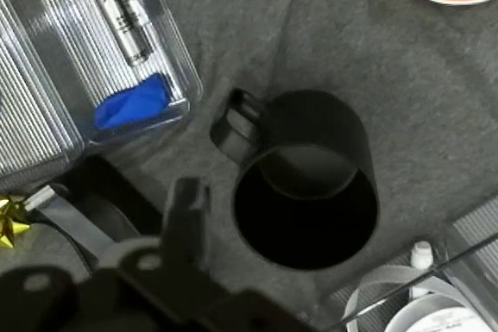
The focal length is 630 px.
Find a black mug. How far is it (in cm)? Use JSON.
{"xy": [305, 202], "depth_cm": 43.3}
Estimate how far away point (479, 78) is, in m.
0.42
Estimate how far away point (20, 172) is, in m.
0.44
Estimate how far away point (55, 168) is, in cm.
44.5
